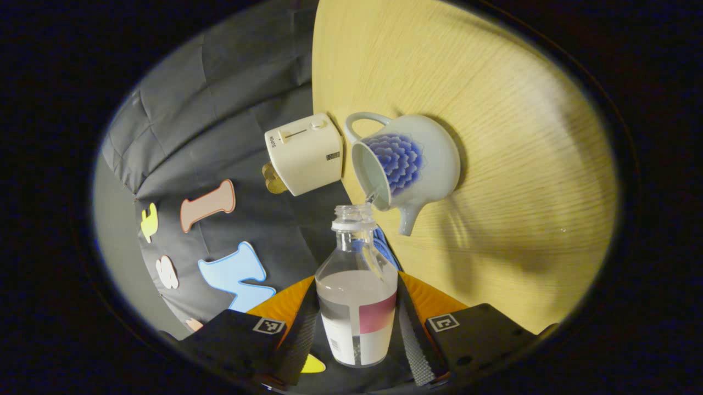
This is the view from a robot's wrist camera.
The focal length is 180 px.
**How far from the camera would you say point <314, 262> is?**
~19.8 inches

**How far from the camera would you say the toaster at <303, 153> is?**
~12.9 inches

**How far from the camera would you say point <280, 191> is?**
~17.8 inches

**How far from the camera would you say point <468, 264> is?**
~6.0 inches

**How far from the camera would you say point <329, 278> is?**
~4.0 inches

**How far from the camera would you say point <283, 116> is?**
~22.8 inches

